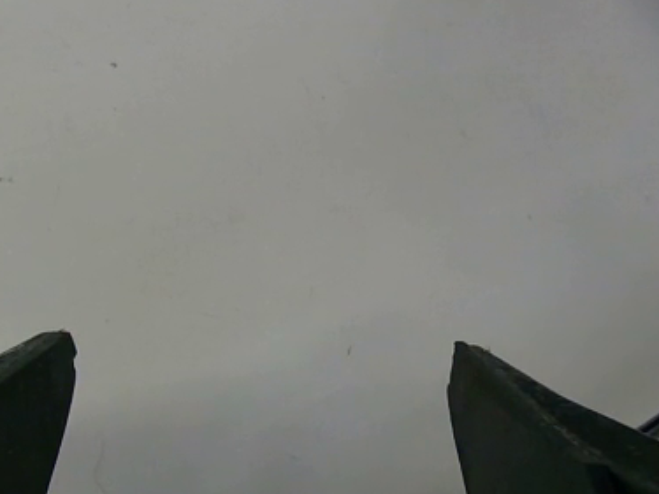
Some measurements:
1. Does the point at x=134, y=354 appear closer to the camera than the point at x=522, y=424 in this picture? True or false?
False.
2. Guess how far the point at x=380, y=239 is from the lens. Answer in inches. Round it.
14
3. what is distance between the point at x=303, y=461 and the point at x=380, y=239
Answer in inches. Round it.
5
4. In three-dimensional space, how far apart are the point at x=436, y=378 and the point at x=273, y=224, in inches? Round it.
5
